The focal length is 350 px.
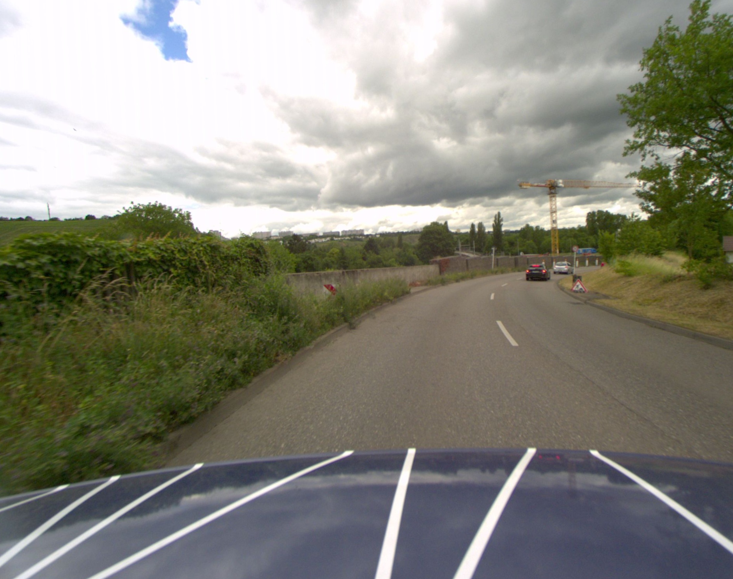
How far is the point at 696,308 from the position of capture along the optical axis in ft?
29.3

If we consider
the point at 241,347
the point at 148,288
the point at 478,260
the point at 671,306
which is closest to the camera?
the point at 241,347

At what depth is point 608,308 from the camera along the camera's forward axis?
11699 millimetres

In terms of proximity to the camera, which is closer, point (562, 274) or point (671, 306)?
point (671, 306)

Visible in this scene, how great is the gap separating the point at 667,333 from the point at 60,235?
9780 centimetres

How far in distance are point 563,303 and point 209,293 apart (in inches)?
552

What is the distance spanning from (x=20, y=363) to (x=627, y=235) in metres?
33.8

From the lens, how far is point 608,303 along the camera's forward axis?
13415 mm

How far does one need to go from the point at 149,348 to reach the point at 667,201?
14976 mm

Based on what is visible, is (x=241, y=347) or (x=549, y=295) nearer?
(x=241, y=347)

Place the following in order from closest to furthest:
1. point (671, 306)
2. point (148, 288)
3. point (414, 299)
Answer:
point (148, 288) → point (671, 306) → point (414, 299)

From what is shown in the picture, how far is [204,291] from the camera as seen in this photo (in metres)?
5.96

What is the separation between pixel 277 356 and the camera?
15.6ft

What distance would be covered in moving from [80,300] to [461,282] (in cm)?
2656

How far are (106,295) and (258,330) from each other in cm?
169

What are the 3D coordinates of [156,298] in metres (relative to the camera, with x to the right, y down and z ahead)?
(-2.65, 0.10, 5.02)

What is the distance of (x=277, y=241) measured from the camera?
6560cm

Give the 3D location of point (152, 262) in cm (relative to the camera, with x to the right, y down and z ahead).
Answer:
(-271, -36, 502)

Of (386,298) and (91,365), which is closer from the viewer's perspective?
(91,365)

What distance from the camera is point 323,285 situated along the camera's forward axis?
1188 centimetres

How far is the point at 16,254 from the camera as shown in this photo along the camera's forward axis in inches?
150

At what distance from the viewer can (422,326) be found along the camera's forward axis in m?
9.75

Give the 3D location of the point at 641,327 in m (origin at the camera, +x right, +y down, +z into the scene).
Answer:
(7.21, 0.99, 8.41)
